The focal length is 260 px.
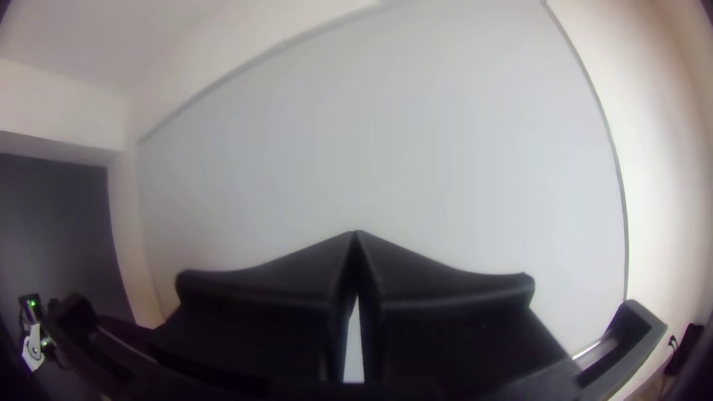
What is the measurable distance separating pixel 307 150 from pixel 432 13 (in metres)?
0.53

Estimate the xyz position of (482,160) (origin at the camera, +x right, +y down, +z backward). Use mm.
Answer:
(296, -25, -552)

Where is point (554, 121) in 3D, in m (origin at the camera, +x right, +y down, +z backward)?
(0.512, -0.128, -0.507)

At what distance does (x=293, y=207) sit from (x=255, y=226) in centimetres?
14.4

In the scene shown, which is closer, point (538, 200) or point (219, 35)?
point (538, 200)

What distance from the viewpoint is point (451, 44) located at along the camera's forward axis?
1.946ft

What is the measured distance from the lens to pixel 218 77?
2.569ft

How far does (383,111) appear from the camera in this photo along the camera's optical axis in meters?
0.62

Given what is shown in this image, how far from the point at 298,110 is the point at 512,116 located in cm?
57.0

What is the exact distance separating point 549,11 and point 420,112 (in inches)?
23.53

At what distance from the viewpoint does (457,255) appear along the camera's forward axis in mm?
547

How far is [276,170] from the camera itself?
68.4 cm

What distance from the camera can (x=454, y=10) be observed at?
599 millimetres

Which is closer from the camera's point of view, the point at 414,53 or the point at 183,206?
the point at 414,53

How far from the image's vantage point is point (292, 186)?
2.189 feet

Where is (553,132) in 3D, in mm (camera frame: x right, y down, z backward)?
(504, -98, -507)

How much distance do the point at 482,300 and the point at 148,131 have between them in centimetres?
133.5

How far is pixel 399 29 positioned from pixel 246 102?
51.4 cm

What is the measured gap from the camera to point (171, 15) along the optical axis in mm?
732

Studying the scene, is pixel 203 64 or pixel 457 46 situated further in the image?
pixel 203 64

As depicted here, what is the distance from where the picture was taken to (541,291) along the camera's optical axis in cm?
47.8
